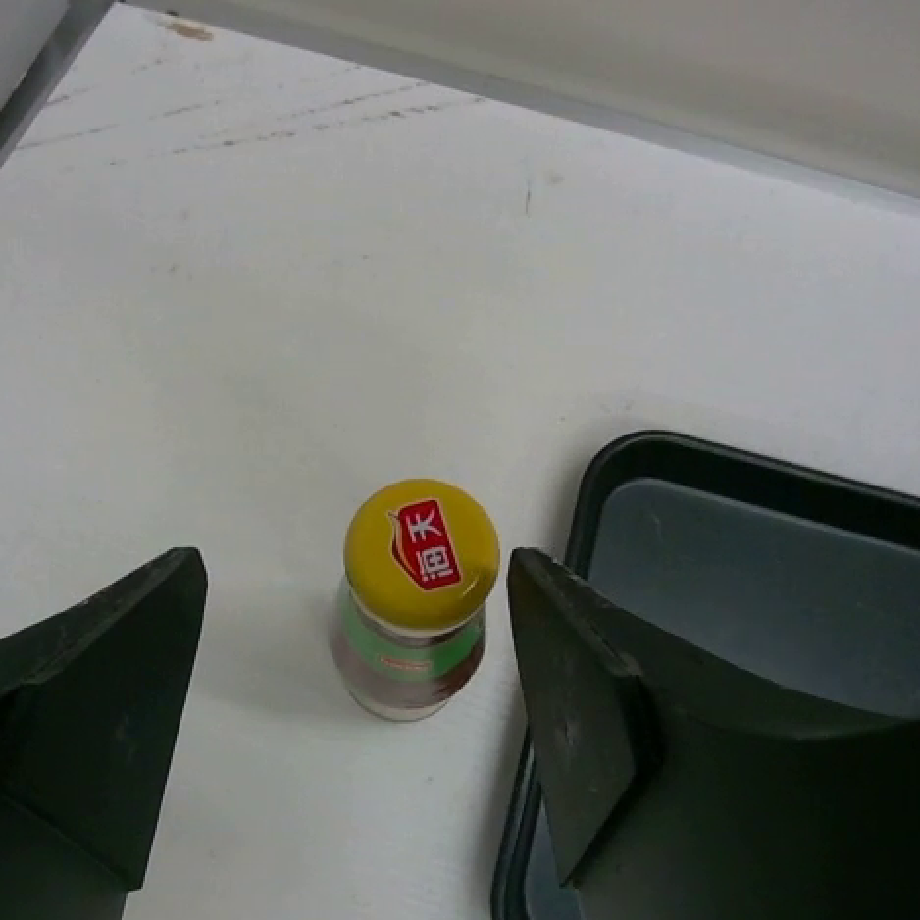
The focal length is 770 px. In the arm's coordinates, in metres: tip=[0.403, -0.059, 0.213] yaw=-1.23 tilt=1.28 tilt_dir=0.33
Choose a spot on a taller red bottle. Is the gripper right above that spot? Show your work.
Taller red bottle: pixel (418, 595)
Spot straight below the gripper: (353, 583)
Gap right in the picture ≈ 0.013 m
Gap up in the picture ≈ -0.002 m
Picture right, in the arm's axes = (cos(yaw), sin(yaw)) = (cos(-1.23), sin(-1.23)) = (0.334, -0.942)
Picture up, in the arm's axes = (-sin(yaw), cos(yaw)) = (0.942, 0.334)
Move = gap right · picture right + gap up · picture up = 0.013 · (0.334, -0.942) + (-0.002) · (0.942, 0.334) = (0.002, -0.013) m
Target = tip + move = (0.403, -0.059) + (0.002, -0.013) = (0.405, -0.072) m
Distance to move = √(0.002² + (-0.013)²) = 0.013 m
Lined up (within 0.02 m)? 0.013 < 0.02, so yes
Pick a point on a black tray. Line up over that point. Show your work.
Black tray: pixel (787, 558)
Spot straight below the gripper: (353, 583)
Gap right in the picture ≈ 0.203 m
Gap up in the picture ≈ 0.062 m
Picture right, in the arm's axes = (cos(yaw), sin(yaw)) = (cos(-1.23), sin(-1.23)) = (0.334, -0.942)
Picture up, in the arm's axes = (-sin(yaw), cos(yaw)) = (0.942, 0.334)
Move = gap right · picture right + gap up · picture up = 0.203 · (0.334, -0.942) + 0.062 · (0.942, 0.334) = (0.126, -0.171) m
Target = tip + move = (0.403, -0.059) + (0.126, -0.171) = (0.529, -0.230) m
Distance to move = √(0.126² + (-0.171)²) = 0.212 m
Lined up before moving (within 0.02 m)? 0.212 ≥ 0.02, so no
